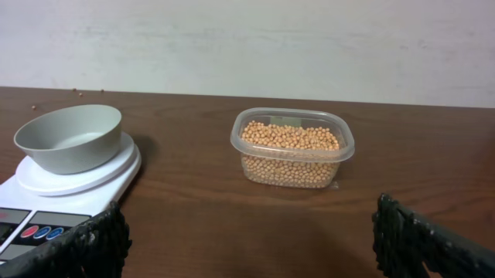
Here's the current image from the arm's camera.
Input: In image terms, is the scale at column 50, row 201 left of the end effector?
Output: Yes.
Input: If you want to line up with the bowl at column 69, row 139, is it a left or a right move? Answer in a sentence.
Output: From the hand's current position, the bowl at column 69, row 139 is to the left.
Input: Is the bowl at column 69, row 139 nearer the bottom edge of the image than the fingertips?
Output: No.
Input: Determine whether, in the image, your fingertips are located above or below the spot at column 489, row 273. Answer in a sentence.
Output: In the image, the fingertips are above the spot at column 489, row 273.
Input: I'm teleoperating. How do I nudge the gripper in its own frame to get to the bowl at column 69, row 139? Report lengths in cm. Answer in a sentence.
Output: Measured from the fingertips in the gripper frame, the bowl at column 69, row 139 lies 25.8 cm left, 8.2 cm down and 25.6 cm forward.
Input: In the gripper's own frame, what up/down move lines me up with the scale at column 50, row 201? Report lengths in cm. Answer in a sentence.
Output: The TCP, moving up or down in the gripper's own frame to center on the scale at column 50, row 201, needs to go 11.9 cm down.
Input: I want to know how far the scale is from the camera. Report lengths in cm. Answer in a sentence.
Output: The z-distance from the camera to the scale is 29.3 cm.
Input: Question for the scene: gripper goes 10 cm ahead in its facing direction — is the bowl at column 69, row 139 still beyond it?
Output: Yes.
